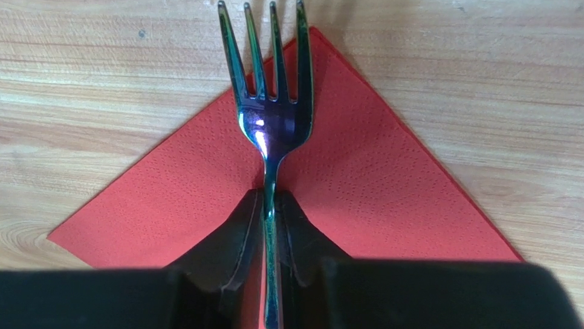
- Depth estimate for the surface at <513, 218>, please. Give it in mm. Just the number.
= 138
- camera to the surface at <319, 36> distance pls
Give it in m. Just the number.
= 0.101
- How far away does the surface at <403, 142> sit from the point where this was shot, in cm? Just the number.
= 12.0
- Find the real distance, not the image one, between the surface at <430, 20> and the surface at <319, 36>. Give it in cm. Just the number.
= 2.7
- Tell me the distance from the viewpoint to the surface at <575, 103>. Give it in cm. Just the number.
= 10.4
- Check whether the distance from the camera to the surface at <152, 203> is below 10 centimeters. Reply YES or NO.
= NO
